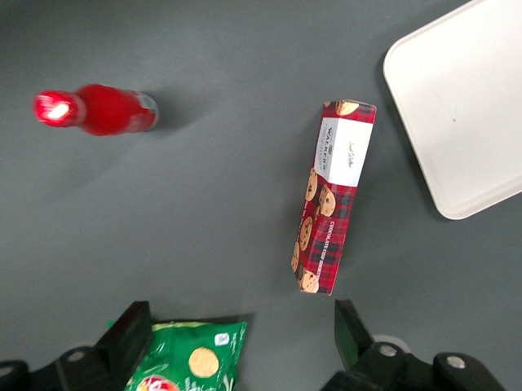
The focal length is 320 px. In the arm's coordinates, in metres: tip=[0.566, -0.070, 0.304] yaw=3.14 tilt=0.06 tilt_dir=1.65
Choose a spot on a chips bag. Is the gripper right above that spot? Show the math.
Chips bag: pixel (192, 356)
Where the gripper would land: (252, 189)
Error right in the picture ≈ -0.088 m
Error up in the picture ≈ -0.230 m
Picture right, in the arm's axes = (cos(yaw), sin(yaw)) = (cos(3.14), sin(3.14)) = (-1.000, 0.002)
Picture up, in the arm's axes = (-sin(yaw), cos(yaw)) = (-0.002, -1.000)
Move = error right × picture right + error up × picture up = -0.088 × (-1.000, 0.002) + (-0.230) × (-0.002, -1.000) = (0.088, 0.230) m
New position = tip + move = (0.566, -0.070) + (0.088, 0.230) = (0.654, 0.160) m
Distance to move = √(0.088² + 0.230²) = 0.246 m
Lined up (within 0.02 m)? 0.246 ≥ 0.02, so no
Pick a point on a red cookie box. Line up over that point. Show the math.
Red cookie box: pixel (347, 122)
Where the gripper would land: (252, 189)
Error right in the picture ≈ 0.107 m
Error up in the picture ≈ 0.090 m
Picture right, in the arm's axes = (cos(yaw), sin(yaw)) = (cos(3.14), sin(3.14)) = (-1.000, 0.002)
Picture up, in the arm's axes = (-sin(yaw), cos(yaw)) = (-0.002, -1.000)
Move = error right × picture right + error up × picture up = 0.107 × (-1.000, 0.002) + 0.090 × (-0.002, -1.000) = (-0.107, -0.090) m
New position = tip + move = (0.566, -0.070) + (-0.107, -0.090) = (0.459, -0.160) m
Distance to move = √((-0.107)² + (-0.090)²) = 0.140 m
Already lined up (within 0.02 m)? 0.140 ≥ 0.02, so no
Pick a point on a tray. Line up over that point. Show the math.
Tray: pixel (453, 72)
Where the gripper would land: (252, 189)
Error right in the picture ≈ 0.268 m
Error up in the picture ≈ 0.153 m
Picture right, in the arm's axes = (cos(yaw), sin(yaw)) = (cos(3.14), sin(3.14)) = (-1.000, 0.002)
Picture up, in the arm's axes = (-sin(yaw), cos(yaw)) = (-0.002, -1.000)
Move = error right × picture right + error up × picture up = 0.268 × (-1.000, 0.002) + 0.153 × (-0.002, -1.000) = (-0.268, -0.152) m
New position = tip + move = (0.566, -0.070) + (-0.268, -0.152) = (0.298, -0.222) m
Distance to move = √((-0.268)² + (-0.152)²) = 0.308 m
Already lined up (within 0.02 m)? 0.308 ≥ 0.02, so no
